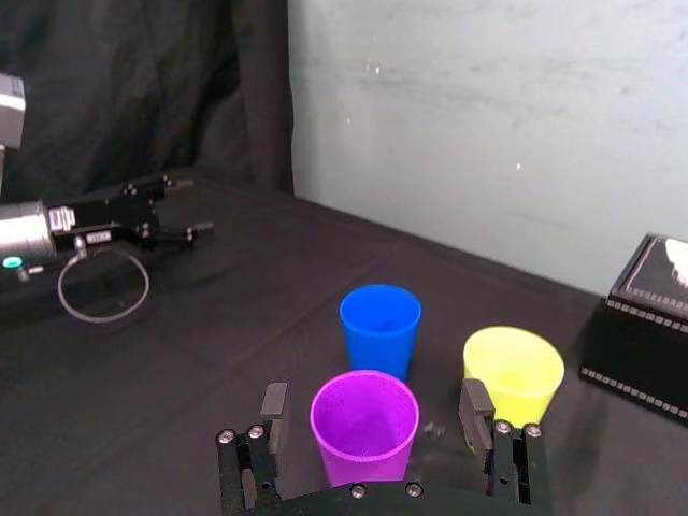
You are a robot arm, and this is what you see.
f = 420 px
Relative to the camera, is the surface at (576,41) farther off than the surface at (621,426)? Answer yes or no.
yes
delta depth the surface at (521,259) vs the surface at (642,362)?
476 millimeters
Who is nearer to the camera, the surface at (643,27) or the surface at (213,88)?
the surface at (643,27)
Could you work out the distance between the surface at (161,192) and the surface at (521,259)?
634 millimeters
